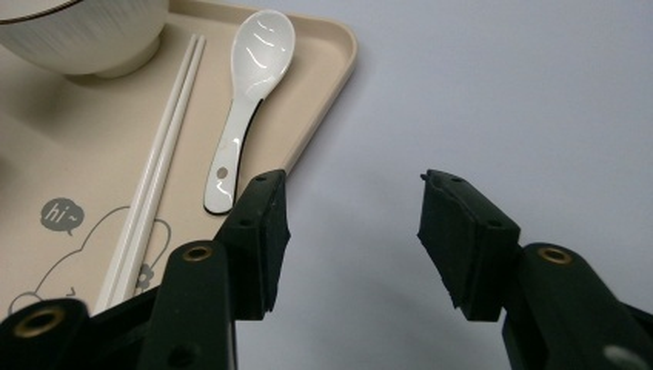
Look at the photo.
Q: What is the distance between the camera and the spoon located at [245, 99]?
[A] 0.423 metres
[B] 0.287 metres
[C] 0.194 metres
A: C
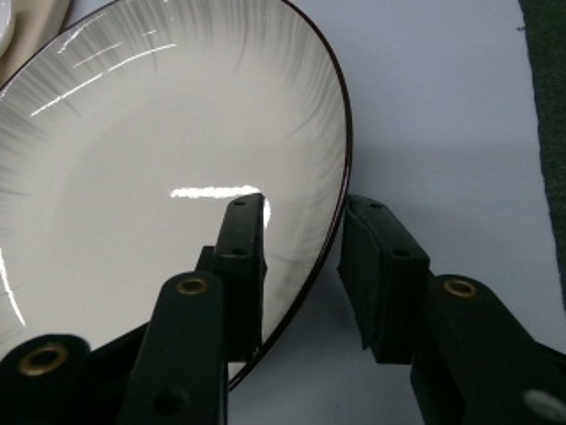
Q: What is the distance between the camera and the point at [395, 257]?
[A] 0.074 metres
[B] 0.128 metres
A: A
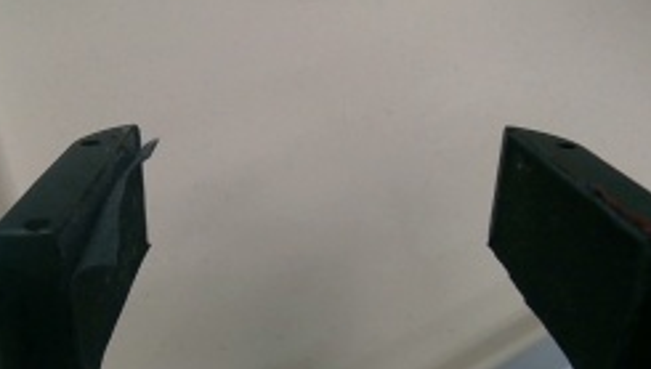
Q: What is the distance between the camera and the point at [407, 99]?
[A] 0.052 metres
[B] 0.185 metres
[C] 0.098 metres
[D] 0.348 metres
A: B
